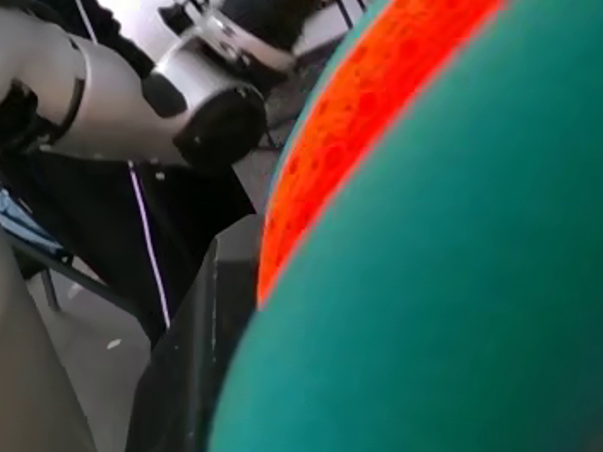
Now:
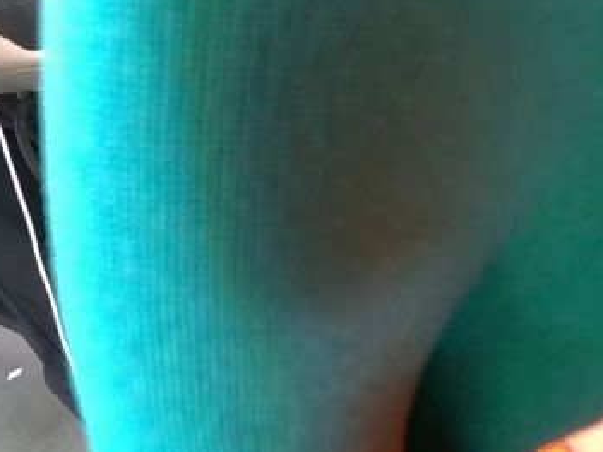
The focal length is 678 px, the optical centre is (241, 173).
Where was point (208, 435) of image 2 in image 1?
out of view
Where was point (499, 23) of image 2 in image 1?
out of view
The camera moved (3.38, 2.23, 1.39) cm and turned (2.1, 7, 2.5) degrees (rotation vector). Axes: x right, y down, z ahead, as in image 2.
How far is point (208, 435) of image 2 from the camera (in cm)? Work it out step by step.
In image 1: out of view, so can't triangulate
Estimated depth ≈ 5.3 cm
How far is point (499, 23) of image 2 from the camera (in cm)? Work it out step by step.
In image 1: out of view, so can't triangulate
Estimated depth ≈ 5.3 cm
